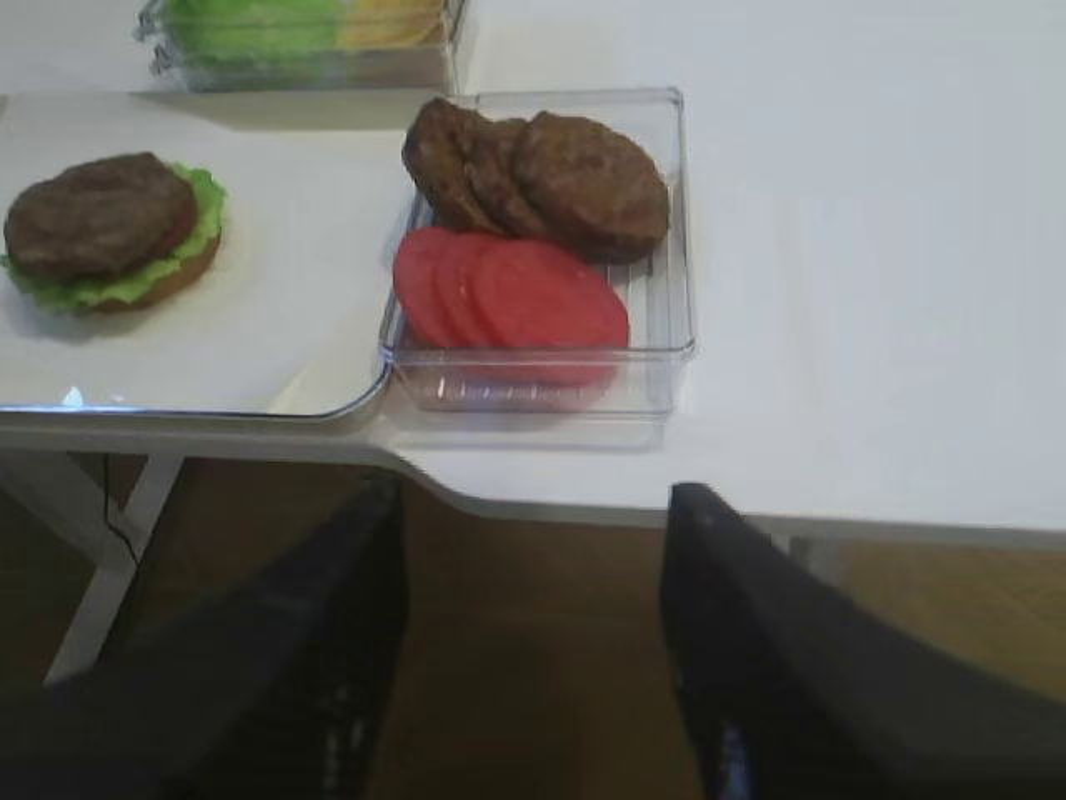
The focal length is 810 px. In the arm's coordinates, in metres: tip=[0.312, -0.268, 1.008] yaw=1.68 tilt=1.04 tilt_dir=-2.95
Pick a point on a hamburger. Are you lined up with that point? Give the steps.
Hamburger: pixel (109, 229)
Where the gripper would land if lowered vertically: (610, 797)
Offset right in the image ≈ -0.233 m
Offset up in the image ≈ 0.252 m
Image right, in the arm's axes = (cos(yaw), sin(yaw)) = (cos(1.68), sin(1.68)) = (-0.109, 0.994)
Image up, in the arm's axes = (-sin(yaw), cos(yaw)) = (-0.994, -0.109)
Move = offset right × image right + offset up × image up = -0.233 × (-0.109, 0.994) + 0.252 × (-0.994, -0.109) = (-0.225, -0.259) m
New position = tip + move = (0.312, -0.268) + (-0.225, -0.259) = (0.087, -0.527) m
Distance to move = √((-0.225)² + (-0.259)²) = 0.343 m
Lined up (within 0.02 m)? 0.343 ≥ 0.02, so no
